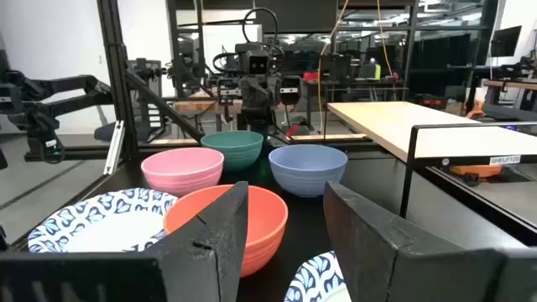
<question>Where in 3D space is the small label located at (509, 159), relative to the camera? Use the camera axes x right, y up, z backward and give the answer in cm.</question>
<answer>(25.6, -0.8, -28.6)</answer>
